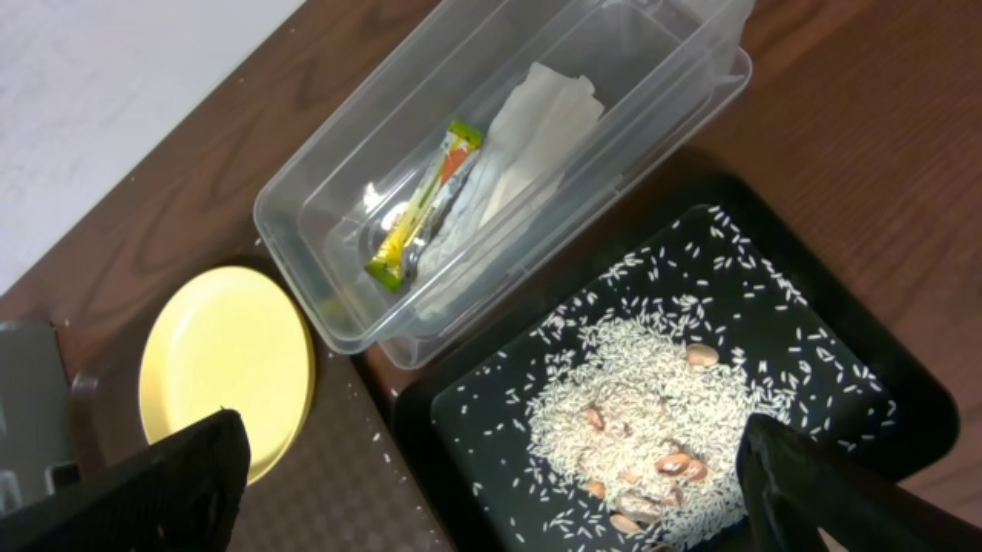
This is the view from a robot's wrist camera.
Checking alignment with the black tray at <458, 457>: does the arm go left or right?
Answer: left
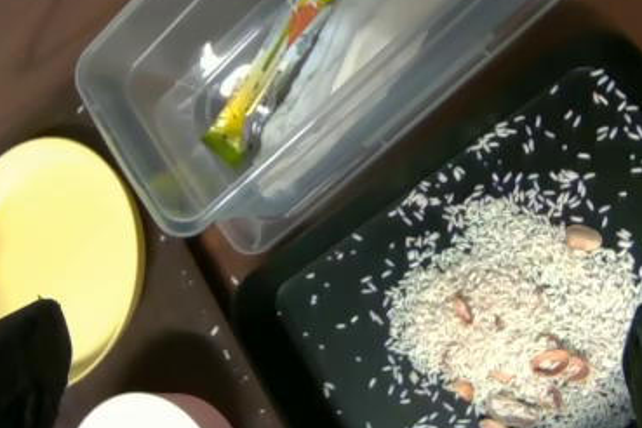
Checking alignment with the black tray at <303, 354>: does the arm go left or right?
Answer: left
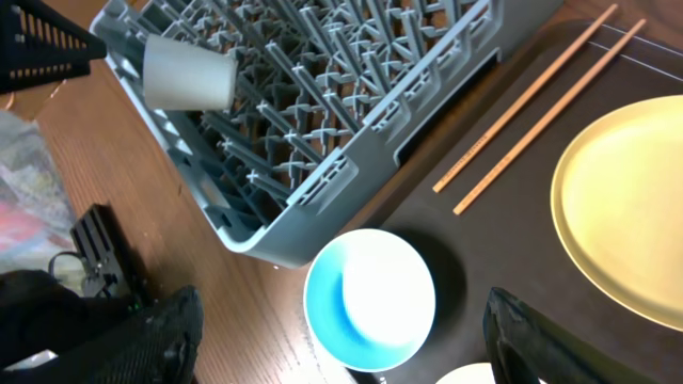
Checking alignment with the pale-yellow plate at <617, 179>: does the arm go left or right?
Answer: right
